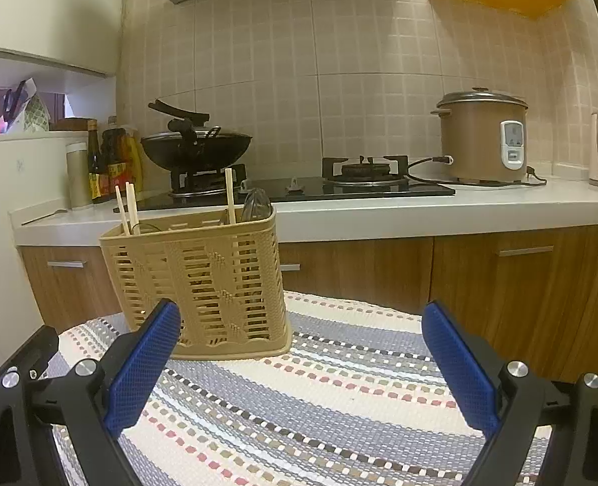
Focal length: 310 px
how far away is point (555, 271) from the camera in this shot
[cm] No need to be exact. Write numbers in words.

Forty-seven centimetres

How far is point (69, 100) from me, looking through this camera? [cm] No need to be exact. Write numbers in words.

Ninety-nine centimetres

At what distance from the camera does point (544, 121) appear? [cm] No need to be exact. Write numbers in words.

Eighty-seven centimetres

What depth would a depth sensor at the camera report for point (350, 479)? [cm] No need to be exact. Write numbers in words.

Sixteen centimetres

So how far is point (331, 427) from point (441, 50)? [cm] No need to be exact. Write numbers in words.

One hundred fifteen centimetres

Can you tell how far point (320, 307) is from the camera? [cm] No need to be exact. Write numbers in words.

Thirty-nine centimetres

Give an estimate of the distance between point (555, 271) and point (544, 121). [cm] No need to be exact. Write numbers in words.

Eighty centimetres

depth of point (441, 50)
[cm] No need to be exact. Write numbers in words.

Eighty-six centimetres

